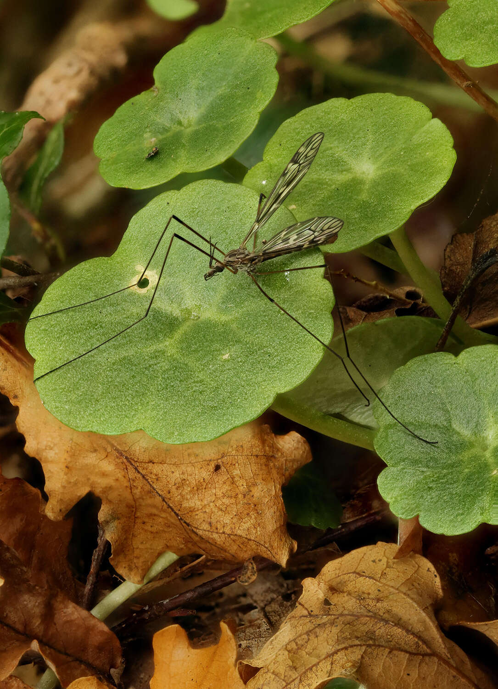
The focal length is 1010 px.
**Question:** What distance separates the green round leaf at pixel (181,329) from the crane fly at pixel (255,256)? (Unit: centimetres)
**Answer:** 1.1 cm or so.

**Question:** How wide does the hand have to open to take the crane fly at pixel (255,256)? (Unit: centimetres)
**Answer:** My estimate is 3.0 cm.

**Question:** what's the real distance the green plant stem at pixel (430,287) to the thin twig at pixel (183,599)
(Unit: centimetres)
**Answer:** Roughly 4.6 cm in a straight line.

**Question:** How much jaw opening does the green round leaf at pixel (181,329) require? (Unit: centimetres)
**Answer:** It measures about 3.1 cm.

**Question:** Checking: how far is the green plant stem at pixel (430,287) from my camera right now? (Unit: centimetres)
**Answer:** Roughly 11.6 cm from the viewpoint.

